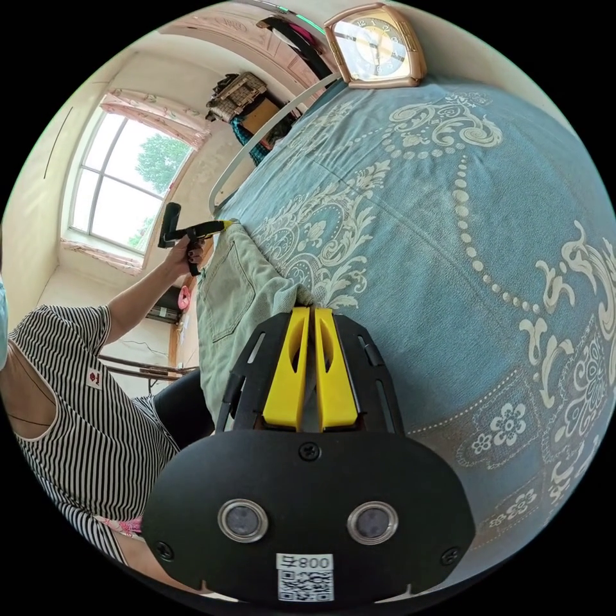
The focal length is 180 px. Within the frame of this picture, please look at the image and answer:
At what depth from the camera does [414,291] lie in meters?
0.154

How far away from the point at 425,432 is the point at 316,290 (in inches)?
7.96

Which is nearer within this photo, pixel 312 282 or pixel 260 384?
pixel 260 384

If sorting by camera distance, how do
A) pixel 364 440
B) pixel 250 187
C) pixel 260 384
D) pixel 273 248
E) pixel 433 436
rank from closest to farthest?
pixel 364 440 → pixel 260 384 → pixel 433 436 → pixel 273 248 → pixel 250 187

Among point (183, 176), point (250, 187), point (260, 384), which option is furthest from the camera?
point (183, 176)

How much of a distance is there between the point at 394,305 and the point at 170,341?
13.589 feet

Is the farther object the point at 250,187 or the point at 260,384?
the point at 250,187

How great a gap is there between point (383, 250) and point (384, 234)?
0.022 metres

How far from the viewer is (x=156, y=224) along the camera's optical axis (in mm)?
2144

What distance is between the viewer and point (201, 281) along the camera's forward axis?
466 mm

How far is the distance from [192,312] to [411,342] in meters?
3.134

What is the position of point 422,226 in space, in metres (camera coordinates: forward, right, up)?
(0.159, 0.125, 0.093)

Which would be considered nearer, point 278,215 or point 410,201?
point 410,201

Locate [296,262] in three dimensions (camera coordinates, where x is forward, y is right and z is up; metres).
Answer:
(0.277, -0.016, 0.080)

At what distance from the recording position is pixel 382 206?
0.197m

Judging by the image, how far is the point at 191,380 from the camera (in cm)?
40.5

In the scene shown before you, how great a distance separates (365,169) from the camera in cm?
22.7

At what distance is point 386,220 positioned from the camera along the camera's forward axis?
7.44 inches

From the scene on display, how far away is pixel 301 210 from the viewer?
305 mm

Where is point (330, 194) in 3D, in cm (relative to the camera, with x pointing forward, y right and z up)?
(26.7, 3.9, 20.0)

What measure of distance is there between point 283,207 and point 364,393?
39.1 cm

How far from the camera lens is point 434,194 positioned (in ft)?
0.496

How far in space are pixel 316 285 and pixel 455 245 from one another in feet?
0.568
